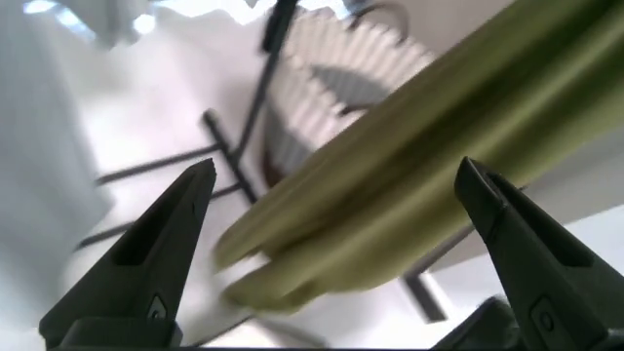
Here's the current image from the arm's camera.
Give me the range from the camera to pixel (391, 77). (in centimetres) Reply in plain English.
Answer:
The distance between the lens and pixel (391, 77) is 87.3 cm.
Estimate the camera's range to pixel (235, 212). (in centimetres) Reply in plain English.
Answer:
From the lens, pixel (235, 212) is about 90.7 cm away.
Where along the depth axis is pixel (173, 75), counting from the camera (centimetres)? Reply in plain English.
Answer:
In this image, the depth of pixel (173, 75) is roughly 104.7 cm.
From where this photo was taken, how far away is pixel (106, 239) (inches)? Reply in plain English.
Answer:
The estimated depth of pixel (106, 239) from the camera is 29.4 in.
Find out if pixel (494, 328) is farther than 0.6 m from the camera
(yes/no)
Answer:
No.
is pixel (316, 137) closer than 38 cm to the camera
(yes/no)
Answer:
No.
